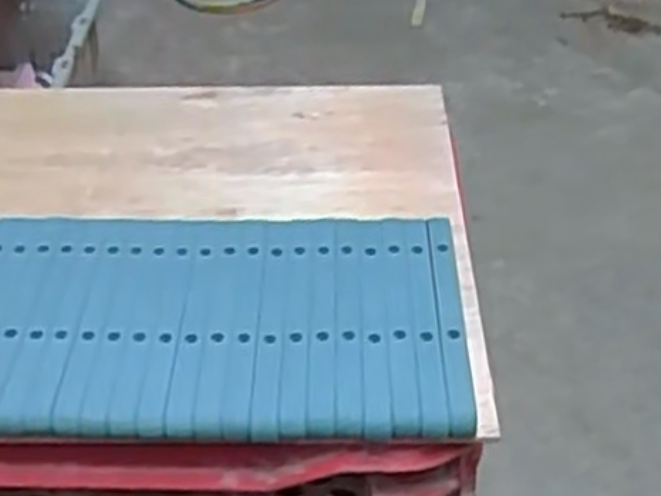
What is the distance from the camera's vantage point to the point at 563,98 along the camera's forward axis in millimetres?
1517

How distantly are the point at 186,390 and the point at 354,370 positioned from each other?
96 millimetres

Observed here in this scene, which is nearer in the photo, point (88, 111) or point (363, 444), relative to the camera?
point (363, 444)

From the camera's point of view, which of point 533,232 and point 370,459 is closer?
point 370,459

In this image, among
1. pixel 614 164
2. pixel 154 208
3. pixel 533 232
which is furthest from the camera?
pixel 614 164

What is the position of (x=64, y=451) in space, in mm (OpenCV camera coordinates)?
(-150, 115, 593)

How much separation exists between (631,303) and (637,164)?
31.9cm

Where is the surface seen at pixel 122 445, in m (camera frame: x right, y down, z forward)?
(-0.116, 0.110, 0.588)

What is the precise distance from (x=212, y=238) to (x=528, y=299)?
52.0 cm

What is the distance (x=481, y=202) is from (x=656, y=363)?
32.2 centimetres

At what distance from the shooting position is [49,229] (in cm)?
68.9

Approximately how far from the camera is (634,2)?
1.819 meters

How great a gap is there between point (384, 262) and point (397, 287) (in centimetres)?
2.8

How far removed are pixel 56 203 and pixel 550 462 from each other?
1.654 feet

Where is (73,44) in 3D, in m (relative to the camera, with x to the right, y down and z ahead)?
(-0.327, -0.258, 1.315)

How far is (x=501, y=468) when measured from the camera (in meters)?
0.951

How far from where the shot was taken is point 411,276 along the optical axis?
0.670 m

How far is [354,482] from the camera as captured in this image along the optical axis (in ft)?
1.979

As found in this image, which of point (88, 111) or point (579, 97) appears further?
point (579, 97)

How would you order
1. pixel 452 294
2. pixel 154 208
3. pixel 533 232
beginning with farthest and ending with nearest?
pixel 533 232
pixel 154 208
pixel 452 294

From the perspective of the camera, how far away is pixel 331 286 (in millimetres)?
662

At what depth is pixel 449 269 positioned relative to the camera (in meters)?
0.685

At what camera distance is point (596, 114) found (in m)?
1.478
